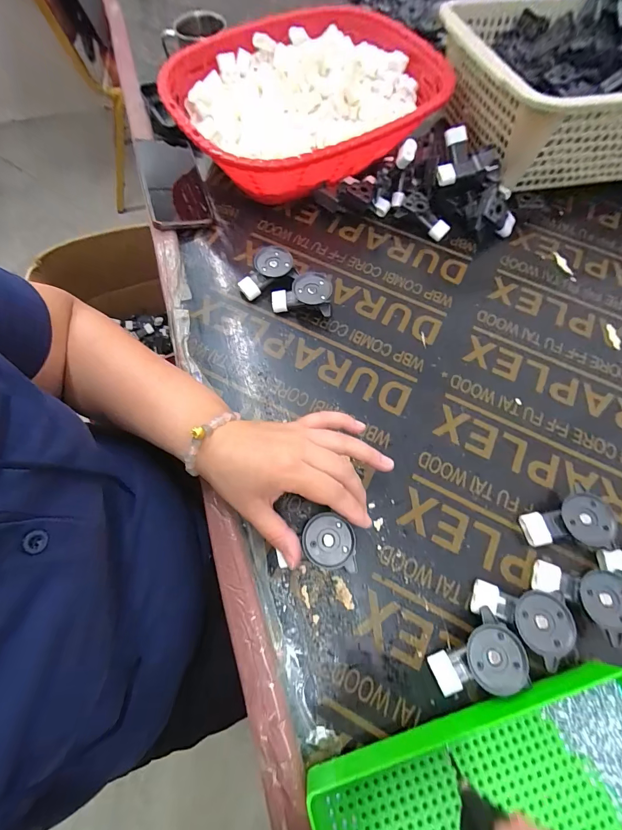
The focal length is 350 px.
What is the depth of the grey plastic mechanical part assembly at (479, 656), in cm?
27.4
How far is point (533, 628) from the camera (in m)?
0.271
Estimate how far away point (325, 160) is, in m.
0.443
